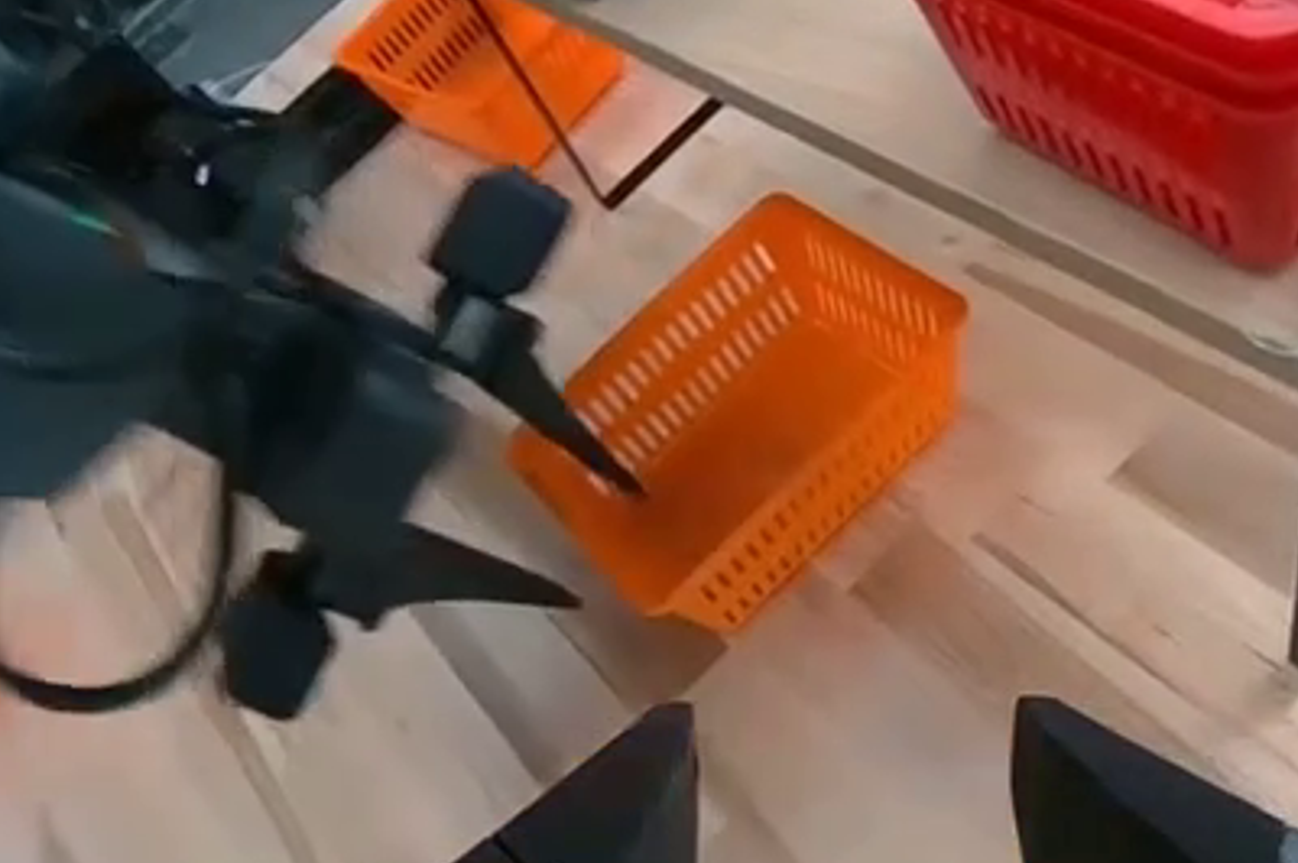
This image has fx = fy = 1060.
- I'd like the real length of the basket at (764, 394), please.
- Approx. 168 mm.
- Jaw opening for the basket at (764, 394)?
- Approx. 117 mm.
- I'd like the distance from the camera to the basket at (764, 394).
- Approx. 453 mm.
